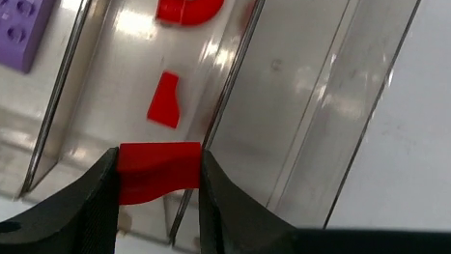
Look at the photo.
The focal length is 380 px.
Question: Judging by the photo, is the purple brick located at (15,13) more to the left or more to the right than the red wedge?
[a] right
[b] left
Answer: b

Question: Using the red lego located at (159,170) as the baseline, is the red wedge farther from the camera or closer to it?
[a] closer
[b] farther
Answer: b

Question: Going by the photo, to move the purple brick located at (15,13) to where the red lego located at (159,170) is, would you go right or left?
[a] left
[b] right
Answer: b

Question: Judging by the image, which way, down or up, should the purple brick located at (15,13) go to reach the red lego located at (159,170)?
[a] down
[b] up
Answer: a

Question: compared to the purple brick located at (15,13), is the red lego located at (159,170) farther from or closer to the camera?
[a] closer
[b] farther
Answer: a

Question: Toward the purple brick located at (15,13), does the red wedge need to move up or down in the image?
[a] up
[b] down
Answer: a

